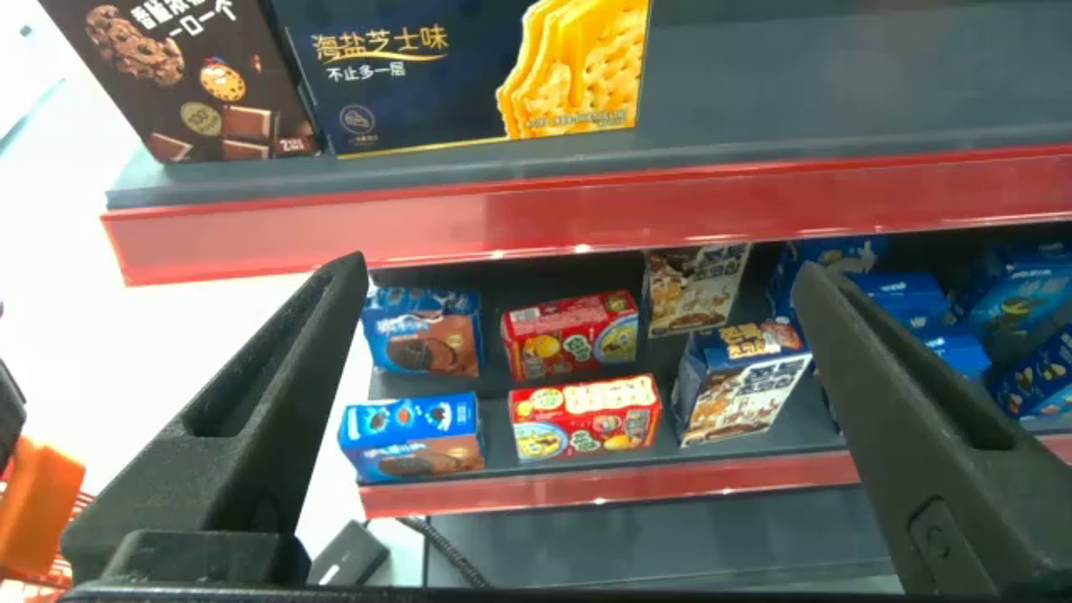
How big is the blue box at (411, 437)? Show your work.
Physical size ≈ 12.0 cm
Edges: (341, 445), (477, 430)
Apparent size = √((477 - 341)² + (445 - 430)²) = 137 px
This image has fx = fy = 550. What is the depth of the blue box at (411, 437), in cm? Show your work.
Depth = focal length × physical size / apparent size = 550 × 12.0 / 137 = 48.2 cm
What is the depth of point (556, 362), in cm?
57.2
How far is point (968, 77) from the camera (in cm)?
28.2
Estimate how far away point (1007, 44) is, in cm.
30.6
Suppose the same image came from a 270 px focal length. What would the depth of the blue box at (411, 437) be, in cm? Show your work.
Depth = focal length × physical size / apparent size = 270 × 12.0 / 137 = 23.6 cm
